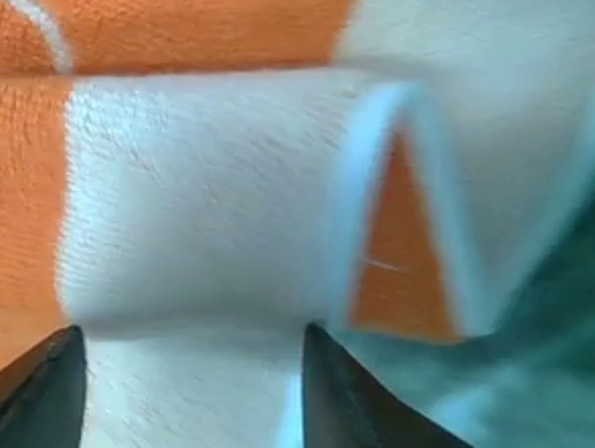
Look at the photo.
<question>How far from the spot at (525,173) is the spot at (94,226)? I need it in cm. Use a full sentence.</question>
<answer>A string stretched from the spot at (94,226) to the spot at (525,173) would measure 8.2 cm.</answer>
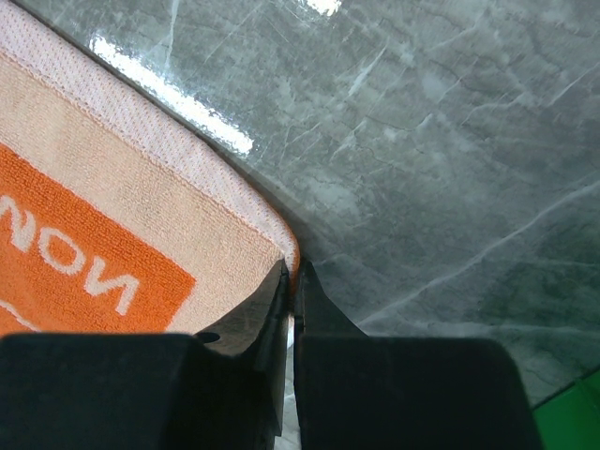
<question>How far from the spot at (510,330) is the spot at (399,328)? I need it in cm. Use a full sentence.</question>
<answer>A string stretched from the spot at (399,328) to the spot at (510,330) would measure 4.2 cm.</answer>
